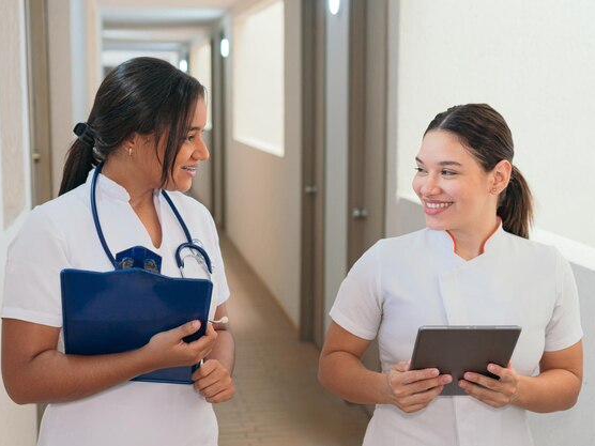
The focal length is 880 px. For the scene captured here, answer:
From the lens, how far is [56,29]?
5.21 m

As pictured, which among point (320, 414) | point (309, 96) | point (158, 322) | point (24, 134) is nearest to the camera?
point (158, 322)

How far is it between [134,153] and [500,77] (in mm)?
2790

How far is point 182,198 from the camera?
6.42 ft

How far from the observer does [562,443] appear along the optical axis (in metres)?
2.84

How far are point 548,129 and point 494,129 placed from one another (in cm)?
225

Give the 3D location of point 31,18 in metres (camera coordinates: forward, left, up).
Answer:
(5.16, 1.57, 1.20)

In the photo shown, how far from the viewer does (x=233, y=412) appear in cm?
501

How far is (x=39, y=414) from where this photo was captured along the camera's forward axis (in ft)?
14.3

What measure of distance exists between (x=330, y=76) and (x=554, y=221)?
7.84 feet

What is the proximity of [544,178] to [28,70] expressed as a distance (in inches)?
107

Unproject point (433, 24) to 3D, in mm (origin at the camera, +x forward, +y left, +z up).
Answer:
(4132, -644, 940)

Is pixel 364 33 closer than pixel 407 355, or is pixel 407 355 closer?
pixel 407 355

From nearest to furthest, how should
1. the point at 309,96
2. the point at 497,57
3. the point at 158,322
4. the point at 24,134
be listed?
the point at 158,322 < the point at 24,134 < the point at 497,57 < the point at 309,96

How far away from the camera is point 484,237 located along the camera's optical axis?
1.97 m

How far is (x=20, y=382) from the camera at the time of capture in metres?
1.63

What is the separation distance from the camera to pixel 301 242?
6.71m

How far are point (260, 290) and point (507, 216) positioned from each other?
6657mm

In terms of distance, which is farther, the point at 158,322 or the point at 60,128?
the point at 60,128

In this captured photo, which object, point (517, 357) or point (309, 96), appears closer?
point (517, 357)

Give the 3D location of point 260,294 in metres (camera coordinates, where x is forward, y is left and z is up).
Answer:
(8.45, 0.36, -0.69)

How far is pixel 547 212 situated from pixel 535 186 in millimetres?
133

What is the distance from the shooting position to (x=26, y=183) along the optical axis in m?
3.48
